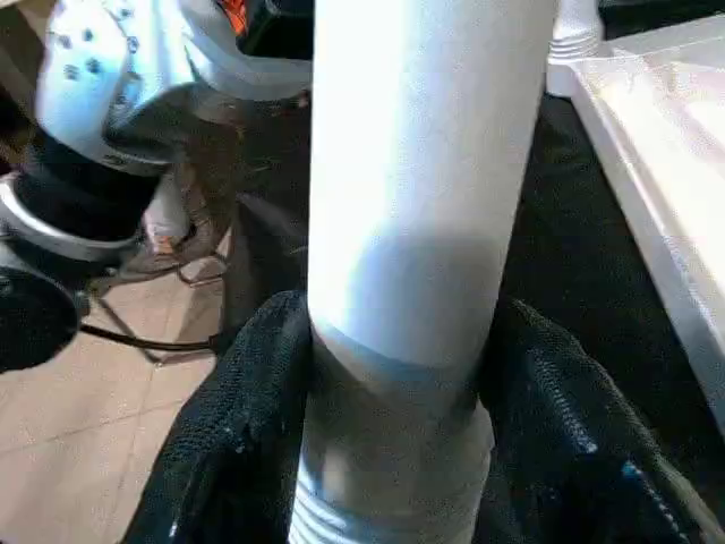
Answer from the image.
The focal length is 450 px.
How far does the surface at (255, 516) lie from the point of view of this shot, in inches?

2.6in

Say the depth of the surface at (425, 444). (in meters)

0.087m

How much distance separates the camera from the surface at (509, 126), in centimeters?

7.0cm

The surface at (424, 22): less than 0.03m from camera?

no

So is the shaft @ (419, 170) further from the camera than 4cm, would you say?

yes

